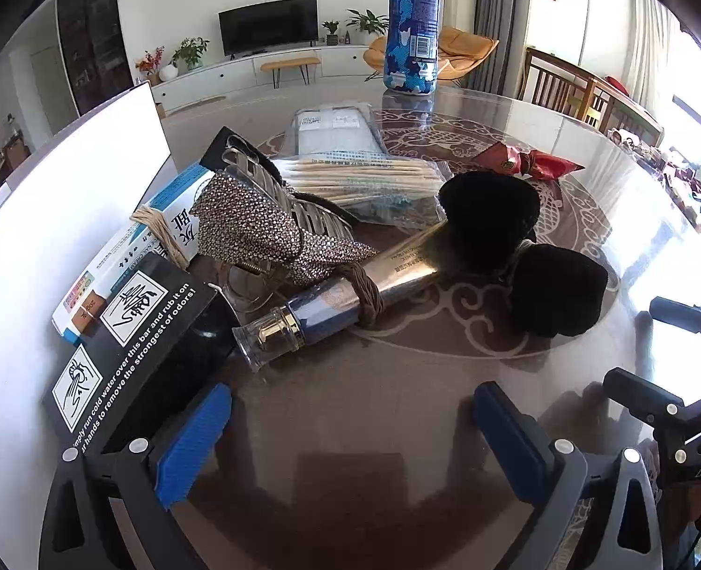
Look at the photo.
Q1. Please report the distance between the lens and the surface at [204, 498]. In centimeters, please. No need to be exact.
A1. 8 centimeters

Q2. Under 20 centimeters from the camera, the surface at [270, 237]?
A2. yes

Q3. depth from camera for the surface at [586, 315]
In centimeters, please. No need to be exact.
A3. 10 centimeters

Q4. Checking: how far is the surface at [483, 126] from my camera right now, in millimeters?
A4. 315 millimeters

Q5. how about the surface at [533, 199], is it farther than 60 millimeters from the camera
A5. yes

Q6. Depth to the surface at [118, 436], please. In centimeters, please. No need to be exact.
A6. 7 centimeters

